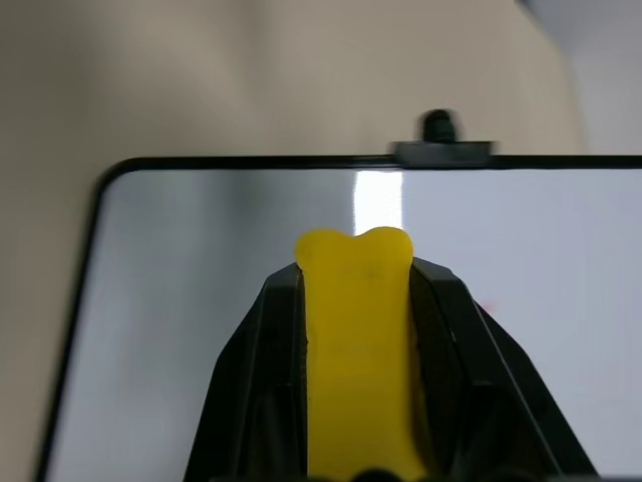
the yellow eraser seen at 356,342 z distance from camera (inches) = 3.4
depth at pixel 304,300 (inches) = 3.4
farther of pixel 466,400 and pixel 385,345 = pixel 385,345
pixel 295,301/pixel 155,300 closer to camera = pixel 295,301
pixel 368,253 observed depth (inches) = 3.8
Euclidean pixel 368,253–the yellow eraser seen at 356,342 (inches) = 0.9
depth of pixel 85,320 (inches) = 4.3
